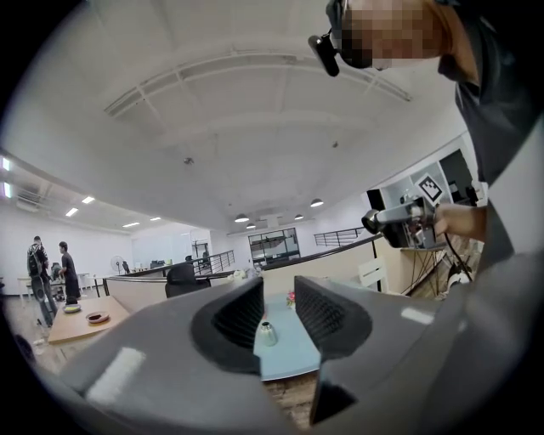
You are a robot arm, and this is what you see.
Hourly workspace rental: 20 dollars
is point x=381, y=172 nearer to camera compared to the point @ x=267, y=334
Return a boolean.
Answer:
false
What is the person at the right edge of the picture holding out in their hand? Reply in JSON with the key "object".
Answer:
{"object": "a handheld device with a cable"}
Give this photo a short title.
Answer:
Gripper's View of a Robotics Workspace
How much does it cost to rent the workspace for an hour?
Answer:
Renting the workspace costs 20 dollars per hour.
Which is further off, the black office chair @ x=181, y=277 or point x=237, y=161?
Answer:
Point x=237, y=161 is the more distant one.
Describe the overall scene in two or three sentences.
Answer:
A wide fisheye view shows a bright, open indoor workspace with a white ceiling and rows of lights. Dark gripper jaws reach over a pale blue table in the foreground, while a person wearing head-mounted gear stands close by on the right. Two more people stand near a wooden table on the left.
